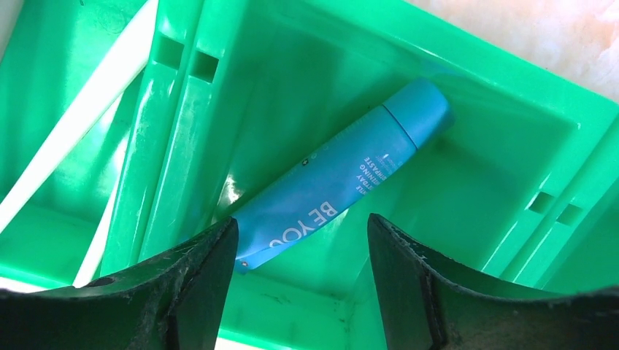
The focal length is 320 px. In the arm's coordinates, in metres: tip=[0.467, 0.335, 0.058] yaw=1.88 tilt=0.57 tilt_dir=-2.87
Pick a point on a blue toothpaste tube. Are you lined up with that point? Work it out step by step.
Blue toothpaste tube: pixel (333, 176)
Going straight down, the gripper lands at: (301, 220)
Offset right in the image ≈ 0.015 m
Offset up in the image ≈ 0.023 m
Image right, in the arm's axes = (cos(yaw), sin(yaw)) = (cos(1.88), sin(1.88)) = (-0.304, 0.953)
Image up, in the arm's axes = (-sin(yaw), cos(yaw)) = (-0.953, -0.304)
Move = offset right × image right + offset up × image up = 0.015 × (-0.304, 0.953) + 0.023 × (-0.953, -0.304) = (-0.026, 0.007) m
Target = tip + move = (0.467, 0.335) + (-0.026, 0.007) = (0.441, 0.342) m
Distance to move = √((-0.026)² + 0.007²) = 0.027 m
Lined up (within 0.02 m)? 0.027 ≥ 0.02, so no
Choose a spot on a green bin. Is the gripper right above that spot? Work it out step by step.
Green bin: pixel (269, 69)
Going straight down, the gripper lands at: (301, 220)
Offset right in the image ≈ -0.016 m
Offset up in the image ≈ 0.069 m
Image right, in the arm's axes = (cos(yaw), sin(yaw)) = (cos(1.88), sin(1.88)) = (-0.304, 0.953)
Image up, in the arm's axes = (-sin(yaw), cos(yaw)) = (-0.953, -0.304)
Move = offset right × image right + offset up × image up = -0.016 × (-0.304, 0.953) + 0.069 × (-0.953, -0.304) = (-0.061, -0.036) m
Target = tip + move = (0.467, 0.335) + (-0.061, -0.036) = (0.406, 0.299) m
Distance to move = √((-0.061)² + (-0.036)²) = 0.071 m
Lined up (within 0.02 m)? 0.071 ≥ 0.02, so no
